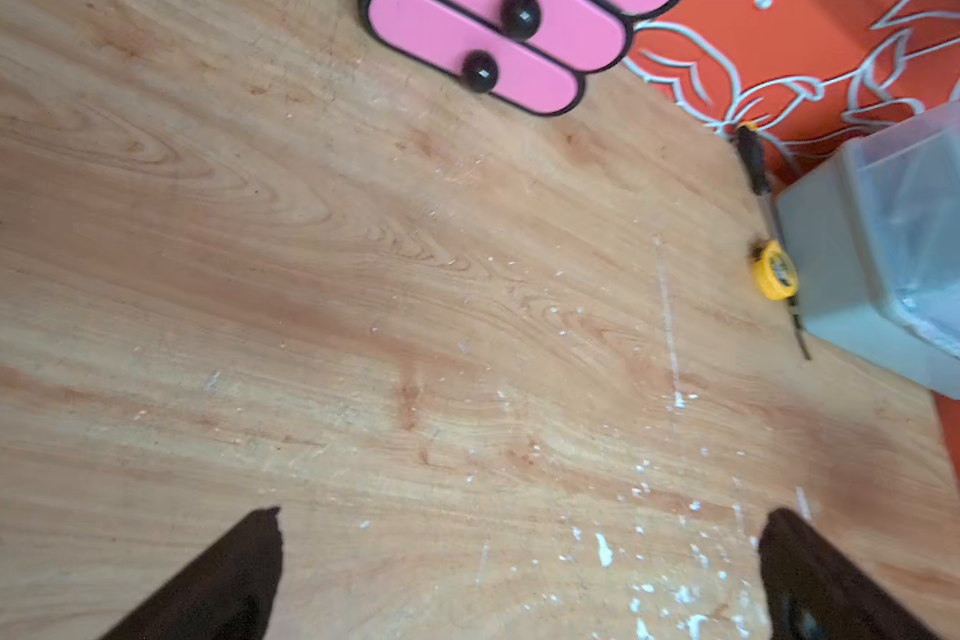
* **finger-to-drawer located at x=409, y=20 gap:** 14 inches.
